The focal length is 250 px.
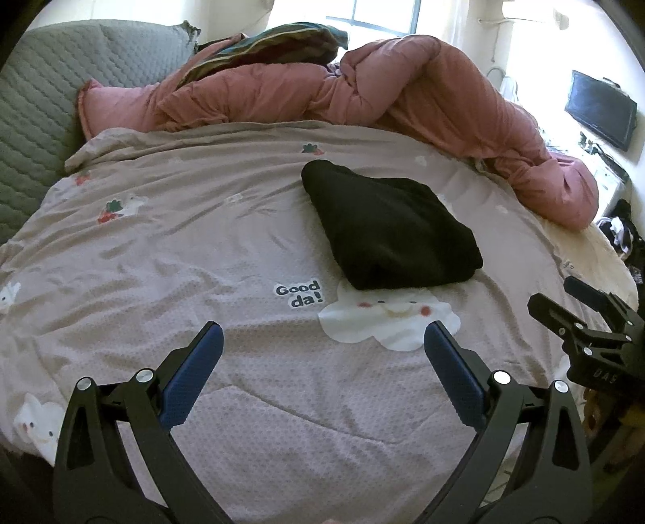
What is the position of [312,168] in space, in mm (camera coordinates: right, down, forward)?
(-15, -140, 379)

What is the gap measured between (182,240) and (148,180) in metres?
0.222

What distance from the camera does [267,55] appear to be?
53.0cm

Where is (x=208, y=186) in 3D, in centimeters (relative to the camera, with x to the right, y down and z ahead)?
(-19.8, -12.3, 38.8)

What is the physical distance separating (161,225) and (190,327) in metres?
0.191

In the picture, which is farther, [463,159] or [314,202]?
[463,159]

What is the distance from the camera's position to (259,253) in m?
0.292

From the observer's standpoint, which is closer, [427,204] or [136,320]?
[136,320]

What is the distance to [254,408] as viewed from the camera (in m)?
0.157

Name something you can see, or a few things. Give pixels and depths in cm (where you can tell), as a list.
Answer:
- dark screen [601,108]
- black garment [386,226]: 26.1 cm
- crumpled pink duvet [362,93]: 55.1 cm
- grey quilted headboard [39,100]
- pale pink printed bedspread [202,242]: 29.5 cm

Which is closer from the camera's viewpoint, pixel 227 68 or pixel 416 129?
pixel 227 68

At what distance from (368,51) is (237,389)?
80.6 centimetres

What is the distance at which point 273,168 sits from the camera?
43.8 cm

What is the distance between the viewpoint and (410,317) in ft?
0.760

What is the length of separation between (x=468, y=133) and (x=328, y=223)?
0.584 metres

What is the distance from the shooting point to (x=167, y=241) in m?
0.286

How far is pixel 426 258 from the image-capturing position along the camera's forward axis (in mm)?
263

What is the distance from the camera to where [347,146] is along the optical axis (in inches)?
22.75
